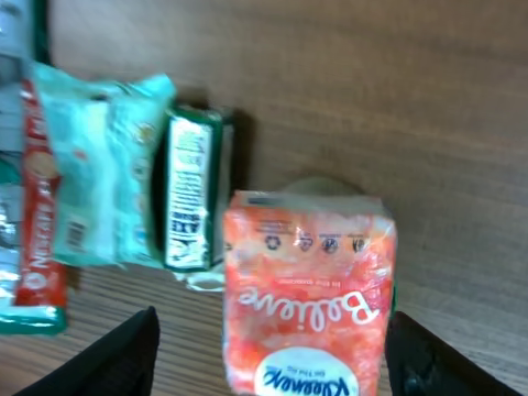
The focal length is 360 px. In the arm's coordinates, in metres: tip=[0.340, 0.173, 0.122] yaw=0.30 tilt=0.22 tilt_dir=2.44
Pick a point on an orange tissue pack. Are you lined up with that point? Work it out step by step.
Orange tissue pack: at (307, 279)
Where the gripper would land: (279, 290)
Error right in the picture ≈ 0.009 m
Error up in the picture ≈ 0.005 m
Picture right, in the arm's axes = (cos(yaw), sin(yaw)) = (cos(0.30), sin(0.30)) = (0.955, 0.296)
Picture up, in the arm's axes = (-sin(yaw), cos(yaw)) = (-0.296, 0.955)
Move = error right · picture right + error up · picture up = 0.009 · (0.955, 0.296) + 0.005 · (-0.296, 0.955) = (0.007, 0.007) m
New position = tip + move = (0.340, 0.173) + (0.007, 0.007) = (0.347, 0.180) m
Length of the move = √(0.007² + 0.007²) = 0.010 m
Lined up (within 0.02 m)? 0.010 < 0.02, so yes
